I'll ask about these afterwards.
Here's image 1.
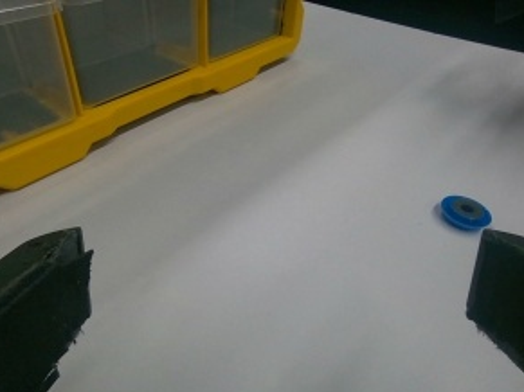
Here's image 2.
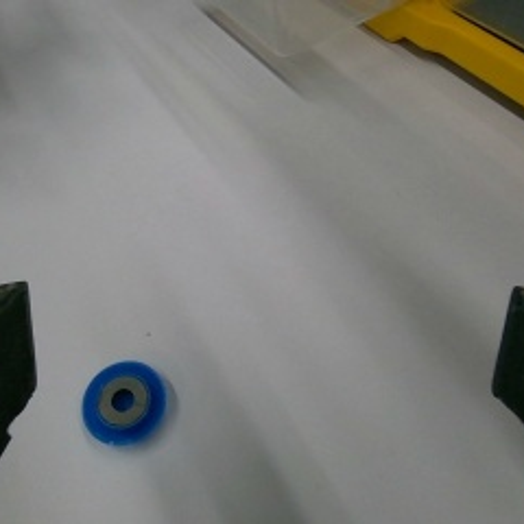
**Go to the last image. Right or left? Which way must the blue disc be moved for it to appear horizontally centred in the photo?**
right

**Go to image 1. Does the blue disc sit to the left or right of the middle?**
right

